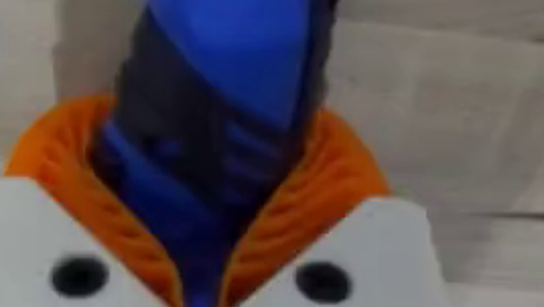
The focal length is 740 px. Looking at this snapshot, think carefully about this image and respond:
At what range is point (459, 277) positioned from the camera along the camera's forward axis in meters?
0.255

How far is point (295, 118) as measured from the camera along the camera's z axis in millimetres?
155

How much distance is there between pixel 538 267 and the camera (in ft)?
0.838

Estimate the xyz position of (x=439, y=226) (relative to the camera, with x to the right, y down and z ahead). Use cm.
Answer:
(5.0, 2.2, 23.8)

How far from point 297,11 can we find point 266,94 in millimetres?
18

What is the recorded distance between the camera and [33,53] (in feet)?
0.591

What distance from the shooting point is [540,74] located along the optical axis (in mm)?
202

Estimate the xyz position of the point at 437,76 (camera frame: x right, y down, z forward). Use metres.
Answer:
(0.042, -0.020, 0.199)

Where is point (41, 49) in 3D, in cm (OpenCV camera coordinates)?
(-5.8, -2.6, 18.0)

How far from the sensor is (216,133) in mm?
154

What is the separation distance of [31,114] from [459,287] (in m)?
0.151

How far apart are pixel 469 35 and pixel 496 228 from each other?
74 millimetres

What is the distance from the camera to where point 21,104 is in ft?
0.624

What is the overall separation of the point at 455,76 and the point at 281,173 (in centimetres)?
6.6

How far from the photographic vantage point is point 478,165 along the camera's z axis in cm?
22.2

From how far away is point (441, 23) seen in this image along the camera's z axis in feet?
0.617
